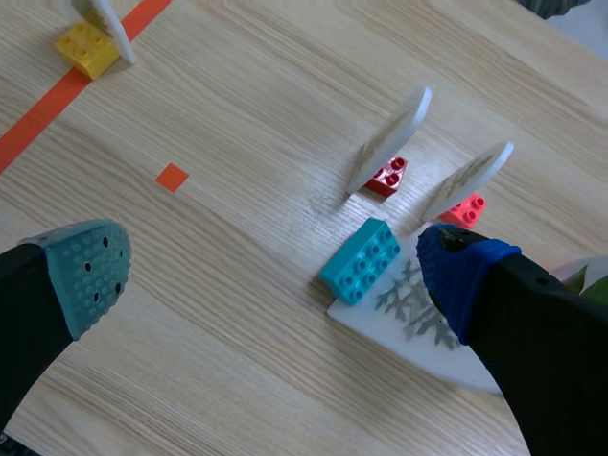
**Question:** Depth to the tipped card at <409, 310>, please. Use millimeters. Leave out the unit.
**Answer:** 260

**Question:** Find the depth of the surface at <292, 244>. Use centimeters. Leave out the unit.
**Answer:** 31.7

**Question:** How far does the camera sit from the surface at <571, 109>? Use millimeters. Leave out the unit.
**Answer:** 406

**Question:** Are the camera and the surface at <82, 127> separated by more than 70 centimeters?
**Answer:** Nope.

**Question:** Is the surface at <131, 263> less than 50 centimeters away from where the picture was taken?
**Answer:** Yep.

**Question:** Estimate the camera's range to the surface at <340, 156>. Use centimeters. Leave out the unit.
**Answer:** 34.5

